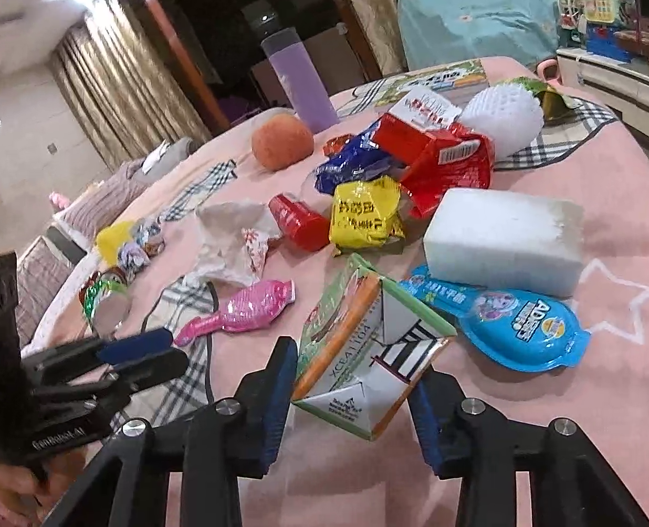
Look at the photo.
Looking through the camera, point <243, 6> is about 277.1 cm away.
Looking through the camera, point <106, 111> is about 221.8 cm away.
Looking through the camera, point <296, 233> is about 24.9 cm away.
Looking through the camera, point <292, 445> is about 13.8 cm away.
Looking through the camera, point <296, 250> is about 27.1 cm away.
